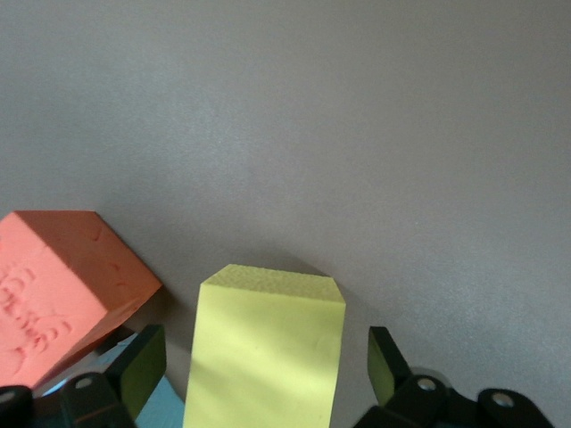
> What lateral correction lines the TCP up with the reddish-orange cube seen at (59, 291)? No need to be exact. Tell me briefly.
About 0.09 metres to the left.
> camera to the reddish-orange cube seen at (59, 291) distance pls
No need to be exact. Tell me briefly.
0.15 metres from the camera.
> vertical offset of the reddish-orange cube seen at (59, 291) from the tool axis in the gripper's frame? No need to be exact. Answer in a sentence.
That's 0.03 metres up, gripper frame.
